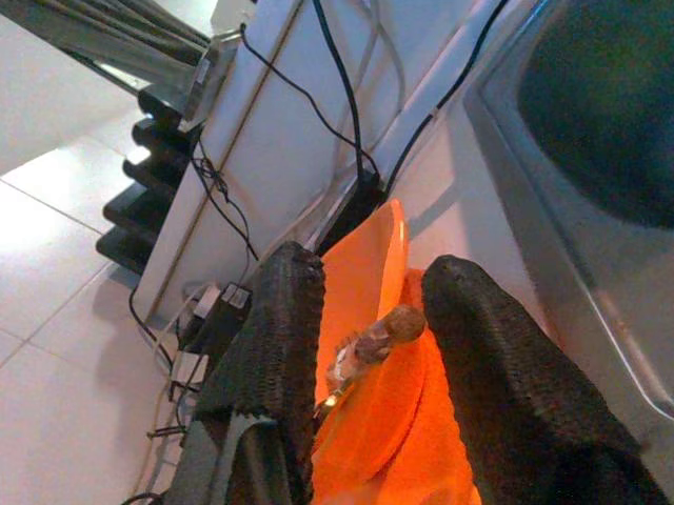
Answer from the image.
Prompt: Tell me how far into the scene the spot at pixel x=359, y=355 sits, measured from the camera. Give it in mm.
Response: 144 millimeters

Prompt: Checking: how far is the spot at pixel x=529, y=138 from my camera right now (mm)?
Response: 285 millimeters

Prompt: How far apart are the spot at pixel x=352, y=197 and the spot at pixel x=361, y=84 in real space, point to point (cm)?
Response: 13.2 centimeters

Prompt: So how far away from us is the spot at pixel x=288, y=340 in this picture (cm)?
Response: 7.0 centimeters

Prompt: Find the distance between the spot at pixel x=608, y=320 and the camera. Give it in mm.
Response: 139 millimeters

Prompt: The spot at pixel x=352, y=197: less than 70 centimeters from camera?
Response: yes

